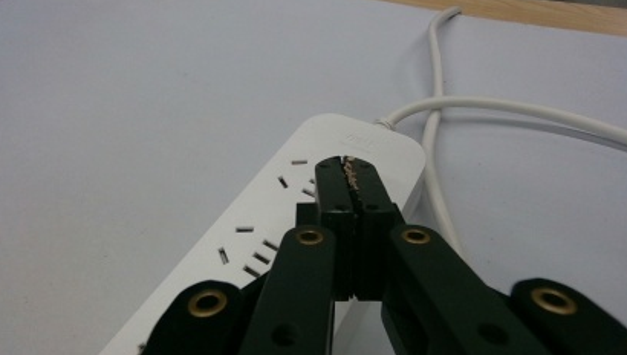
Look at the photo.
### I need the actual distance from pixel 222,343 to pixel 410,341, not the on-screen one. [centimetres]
3.7 cm

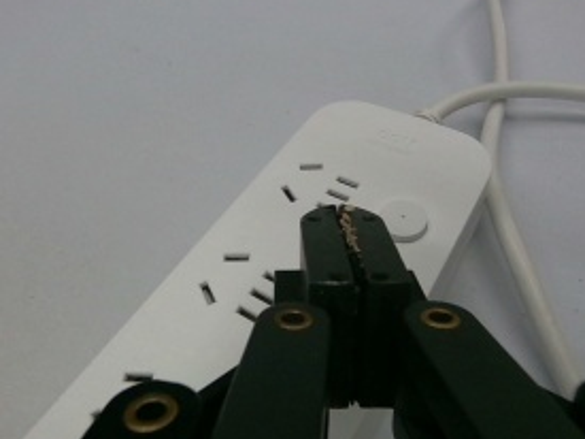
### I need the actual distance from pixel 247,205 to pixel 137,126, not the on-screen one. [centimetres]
11.1 cm

